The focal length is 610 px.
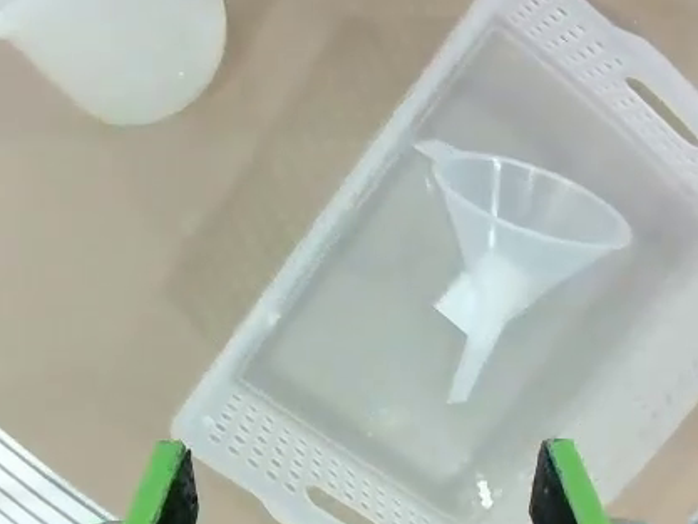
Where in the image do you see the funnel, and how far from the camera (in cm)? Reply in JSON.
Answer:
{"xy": [516, 248], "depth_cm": 33.9}

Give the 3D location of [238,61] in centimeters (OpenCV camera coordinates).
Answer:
(-6.2, -11.5, 32.8)

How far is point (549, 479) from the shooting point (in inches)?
4.77

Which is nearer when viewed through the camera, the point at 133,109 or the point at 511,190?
the point at 133,109

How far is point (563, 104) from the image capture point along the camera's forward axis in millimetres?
329

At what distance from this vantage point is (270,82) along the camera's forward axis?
330 mm

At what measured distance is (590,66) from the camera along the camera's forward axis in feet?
0.961

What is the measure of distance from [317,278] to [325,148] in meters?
0.075

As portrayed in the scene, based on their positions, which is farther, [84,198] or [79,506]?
[79,506]

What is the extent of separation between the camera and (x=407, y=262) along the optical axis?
1.137 feet

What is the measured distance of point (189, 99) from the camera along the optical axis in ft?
1.046

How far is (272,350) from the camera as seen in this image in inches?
14.01

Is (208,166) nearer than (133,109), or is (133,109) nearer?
(133,109)

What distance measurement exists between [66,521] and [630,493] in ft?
1.742

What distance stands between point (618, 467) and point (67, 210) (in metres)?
0.352

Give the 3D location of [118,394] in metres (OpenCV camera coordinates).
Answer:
(-0.149, 0.084, 0.364)

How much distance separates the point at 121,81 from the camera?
264 millimetres

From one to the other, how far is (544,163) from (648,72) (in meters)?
0.090
